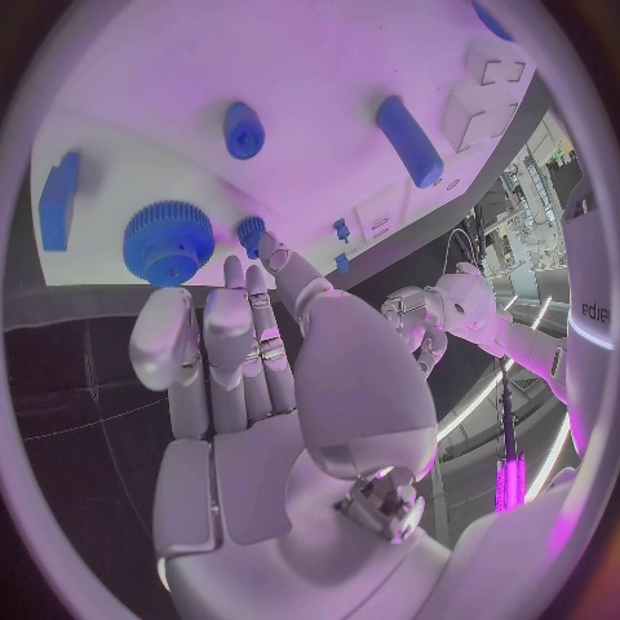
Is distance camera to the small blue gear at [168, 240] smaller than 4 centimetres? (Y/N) N.
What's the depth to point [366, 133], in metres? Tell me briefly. The camera sees point [366, 133] at a depth of 0.074 metres.
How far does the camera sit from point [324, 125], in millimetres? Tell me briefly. Along the camera's viewing axis, point [324, 125] is 65 millimetres out.
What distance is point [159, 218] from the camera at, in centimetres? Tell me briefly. Along the camera's viewing axis, point [159, 218] is 6.8 centimetres out.
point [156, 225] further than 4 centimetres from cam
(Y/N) Y.
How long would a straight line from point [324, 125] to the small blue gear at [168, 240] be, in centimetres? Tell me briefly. As the crow flies, point [324, 125] to the small blue gear at [168, 240] is 9.6 centimetres.
